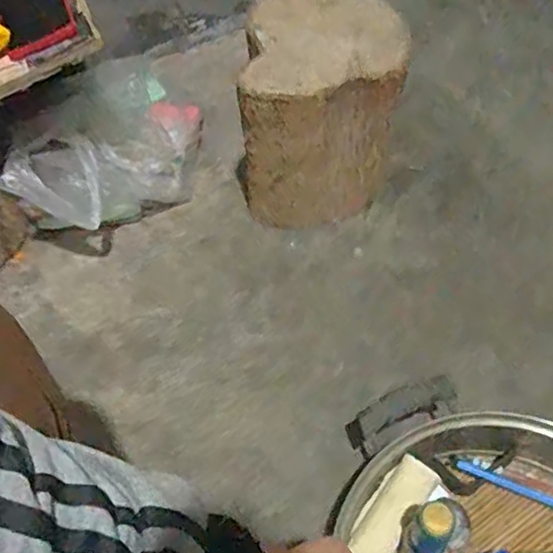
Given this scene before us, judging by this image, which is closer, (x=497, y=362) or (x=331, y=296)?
(x=497, y=362)

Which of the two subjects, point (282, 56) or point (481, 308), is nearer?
point (282, 56)

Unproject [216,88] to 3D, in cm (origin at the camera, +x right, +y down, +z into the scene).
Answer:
(-11.4, -35.7, 121.9)

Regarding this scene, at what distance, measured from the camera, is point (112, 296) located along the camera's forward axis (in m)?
0.93

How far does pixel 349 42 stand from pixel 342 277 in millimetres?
314

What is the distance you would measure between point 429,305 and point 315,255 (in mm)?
181

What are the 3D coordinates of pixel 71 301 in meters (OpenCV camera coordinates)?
(-0.295, 0.037, 0.925)

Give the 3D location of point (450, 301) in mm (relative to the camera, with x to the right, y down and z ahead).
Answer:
(238, 34, 860)

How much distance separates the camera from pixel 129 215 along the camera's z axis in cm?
100.1

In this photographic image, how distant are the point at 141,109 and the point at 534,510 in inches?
31.29

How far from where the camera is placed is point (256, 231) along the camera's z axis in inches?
37.63

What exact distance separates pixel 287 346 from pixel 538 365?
32.2cm

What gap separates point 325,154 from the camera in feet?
2.73

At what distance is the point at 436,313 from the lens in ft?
2.78

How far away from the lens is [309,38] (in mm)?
773

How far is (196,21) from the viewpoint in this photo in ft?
4.23

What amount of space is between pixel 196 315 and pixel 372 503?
1.195 ft

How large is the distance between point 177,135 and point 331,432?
1.764 ft

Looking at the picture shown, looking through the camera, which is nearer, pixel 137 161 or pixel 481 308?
pixel 481 308

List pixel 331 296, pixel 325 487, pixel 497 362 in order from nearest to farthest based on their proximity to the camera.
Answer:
pixel 325 487, pixel 497 362, pixel 331 296

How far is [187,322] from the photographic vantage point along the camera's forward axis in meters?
0.89

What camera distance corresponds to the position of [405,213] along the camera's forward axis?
3.208 ft

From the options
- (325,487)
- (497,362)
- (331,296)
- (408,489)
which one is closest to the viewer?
(408,489)
